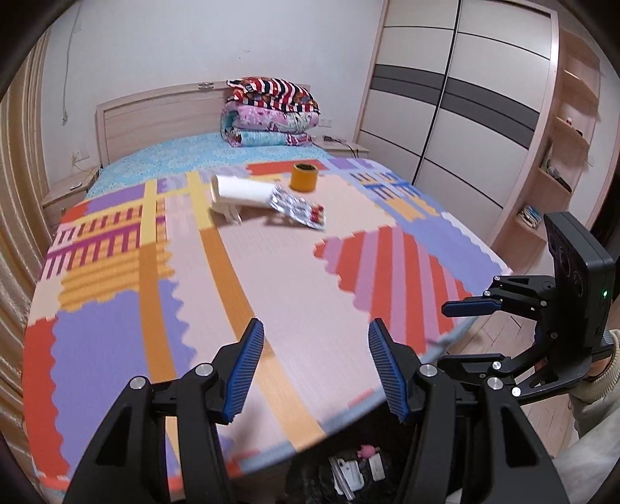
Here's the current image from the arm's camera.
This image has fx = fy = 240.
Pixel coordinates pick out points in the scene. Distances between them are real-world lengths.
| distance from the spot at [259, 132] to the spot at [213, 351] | 1.58 meters |
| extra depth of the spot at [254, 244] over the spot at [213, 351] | 0.11 meters |
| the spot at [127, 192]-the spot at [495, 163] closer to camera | the spot at [127, 192] |
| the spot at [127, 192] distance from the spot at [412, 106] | 2.15 meters |
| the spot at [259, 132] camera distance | 1.39 meters |
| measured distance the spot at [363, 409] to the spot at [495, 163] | 1.81 meters |
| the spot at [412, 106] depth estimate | 1.61 meters |
